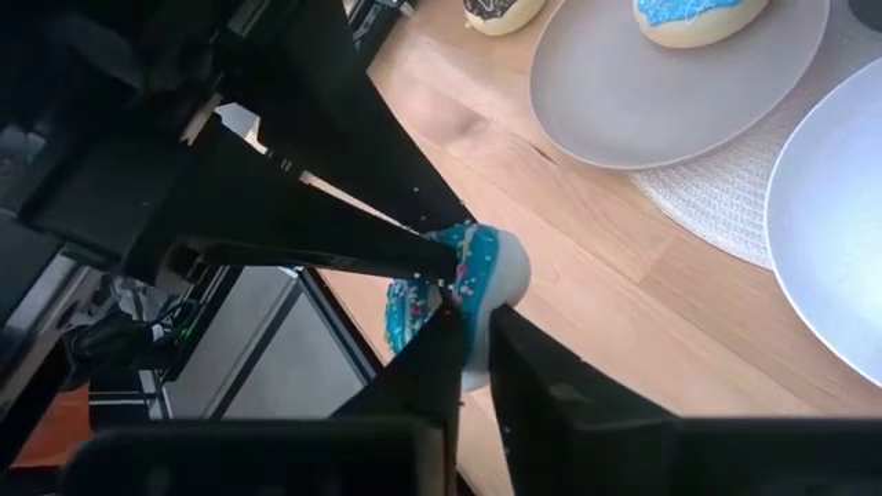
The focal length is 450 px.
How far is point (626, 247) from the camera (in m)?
0.305
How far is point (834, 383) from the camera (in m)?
0.223
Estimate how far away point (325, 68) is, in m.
0.102
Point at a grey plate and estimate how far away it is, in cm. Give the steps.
Position in the image: (641, 104)
Edges: (531, 84), (794, 84)
Size in pixels = 794 − 531 = 263 px
Actual size ≈ 17.4 cm
Distance from the camera = focal length × actual size / size in pixels = 450 × 17.4 / 263 = 29.8 cm
